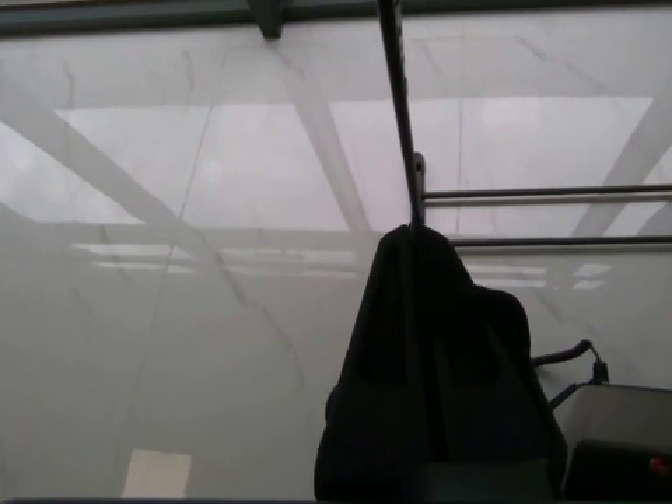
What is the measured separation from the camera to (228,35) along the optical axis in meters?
1.550

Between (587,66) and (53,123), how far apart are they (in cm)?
164.2

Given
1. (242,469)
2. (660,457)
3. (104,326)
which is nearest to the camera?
(660,457)

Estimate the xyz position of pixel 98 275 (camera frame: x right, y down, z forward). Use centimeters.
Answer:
(-63.2, 6.2, 127.3)

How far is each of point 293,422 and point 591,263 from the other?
80.3 cm

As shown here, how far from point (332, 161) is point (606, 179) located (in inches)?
28.90

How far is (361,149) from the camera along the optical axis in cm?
129.9

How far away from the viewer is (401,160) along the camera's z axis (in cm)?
126.4

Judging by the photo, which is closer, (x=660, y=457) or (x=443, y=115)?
(x=660, y=457)

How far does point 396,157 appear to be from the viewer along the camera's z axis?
4.164 ft

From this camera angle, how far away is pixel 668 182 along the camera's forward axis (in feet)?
3.621

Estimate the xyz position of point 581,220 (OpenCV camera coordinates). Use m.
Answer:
(0.622, -0.080, 1.114)

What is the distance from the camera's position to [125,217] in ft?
4.370

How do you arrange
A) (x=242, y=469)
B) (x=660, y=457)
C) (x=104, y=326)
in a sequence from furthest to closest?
(x=104, y=326), (x=242, y=469), (x=660, y=457)

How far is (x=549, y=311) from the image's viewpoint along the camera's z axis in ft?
3.446

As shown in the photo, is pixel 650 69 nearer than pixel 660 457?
No

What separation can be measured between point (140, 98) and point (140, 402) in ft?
3.104

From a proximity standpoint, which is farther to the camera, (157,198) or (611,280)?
(157,198)

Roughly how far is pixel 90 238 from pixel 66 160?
1.010 ft

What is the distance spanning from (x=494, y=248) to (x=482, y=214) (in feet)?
0.323

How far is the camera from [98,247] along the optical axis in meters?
1.308

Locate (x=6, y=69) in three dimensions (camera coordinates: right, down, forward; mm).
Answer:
(-1128, -629, 1663)

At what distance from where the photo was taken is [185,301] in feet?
3.942
